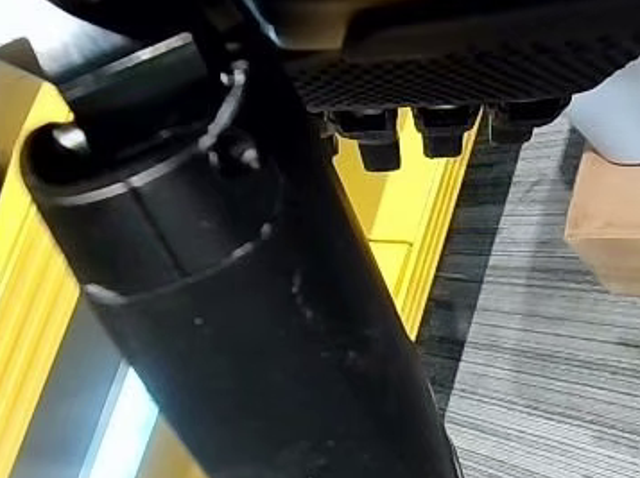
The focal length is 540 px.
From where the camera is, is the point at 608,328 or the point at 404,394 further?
the point at 608,328

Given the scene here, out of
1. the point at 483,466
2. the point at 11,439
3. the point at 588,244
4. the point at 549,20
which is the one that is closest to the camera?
the point at 549,20

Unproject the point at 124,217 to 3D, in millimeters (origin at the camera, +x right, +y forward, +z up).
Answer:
(-21, 65, 2)

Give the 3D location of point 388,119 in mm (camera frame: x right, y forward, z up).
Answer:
(15, 122, 26)

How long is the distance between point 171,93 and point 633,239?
56.3 cm

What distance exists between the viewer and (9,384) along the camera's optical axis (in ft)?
1.400

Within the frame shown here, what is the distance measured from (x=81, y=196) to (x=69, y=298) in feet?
1.400

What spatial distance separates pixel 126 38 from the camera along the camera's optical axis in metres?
0.068

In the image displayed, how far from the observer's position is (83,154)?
0.239 ft

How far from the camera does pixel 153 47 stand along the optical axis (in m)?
0.067

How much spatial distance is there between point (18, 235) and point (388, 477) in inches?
16.94

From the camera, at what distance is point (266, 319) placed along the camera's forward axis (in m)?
0.069

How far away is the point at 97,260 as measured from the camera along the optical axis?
0.068 metres

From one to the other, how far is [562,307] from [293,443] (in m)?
0.734

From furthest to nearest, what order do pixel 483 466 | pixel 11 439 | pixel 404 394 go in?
pixel 483 466
pixel 11 439
pixel 404 394

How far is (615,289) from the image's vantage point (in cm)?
65.6

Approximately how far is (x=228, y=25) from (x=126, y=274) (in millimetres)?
31

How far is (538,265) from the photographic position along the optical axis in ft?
2.536

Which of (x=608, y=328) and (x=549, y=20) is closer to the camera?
(x=549, y=20)

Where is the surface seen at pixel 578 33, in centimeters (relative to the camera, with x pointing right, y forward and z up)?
(3.1, 6.4, 2.4)

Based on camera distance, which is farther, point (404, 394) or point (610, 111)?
point (610, 111)

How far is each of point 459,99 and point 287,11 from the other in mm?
34

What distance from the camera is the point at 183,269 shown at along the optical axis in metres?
0.066
